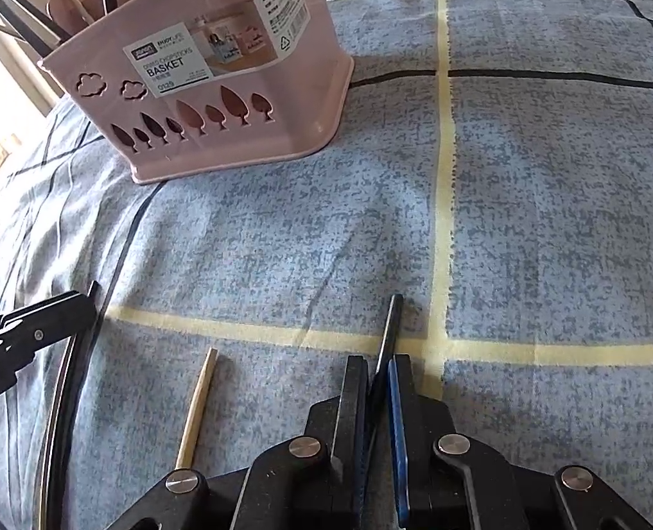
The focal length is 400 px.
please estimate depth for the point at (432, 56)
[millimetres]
Approx. 206mm

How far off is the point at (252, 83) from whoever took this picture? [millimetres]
Approx. 166mm

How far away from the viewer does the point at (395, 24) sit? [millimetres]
Approx. 241mm

